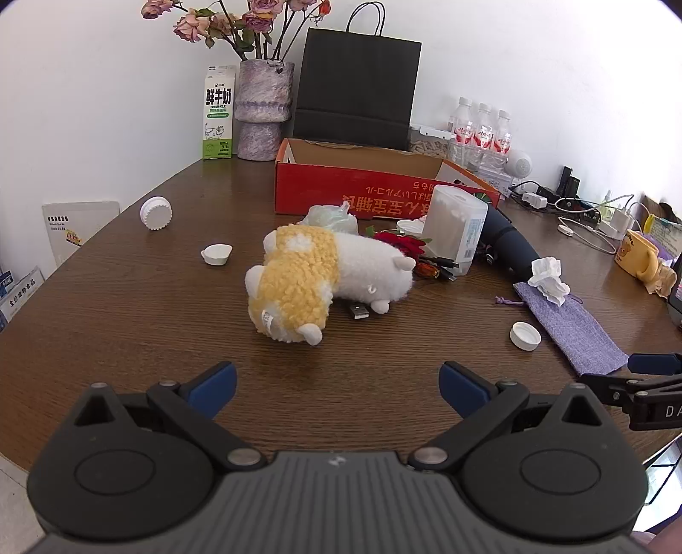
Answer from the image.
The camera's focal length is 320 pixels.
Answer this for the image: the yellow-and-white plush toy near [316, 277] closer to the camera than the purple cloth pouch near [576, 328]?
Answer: yes
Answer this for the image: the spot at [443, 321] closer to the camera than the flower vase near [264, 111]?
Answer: yes
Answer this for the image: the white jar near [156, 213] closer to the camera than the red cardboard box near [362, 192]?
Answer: yes
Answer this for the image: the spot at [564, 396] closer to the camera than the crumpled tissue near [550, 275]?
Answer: yes
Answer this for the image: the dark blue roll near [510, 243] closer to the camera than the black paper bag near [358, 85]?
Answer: yes
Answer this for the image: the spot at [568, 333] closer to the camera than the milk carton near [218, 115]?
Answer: yes
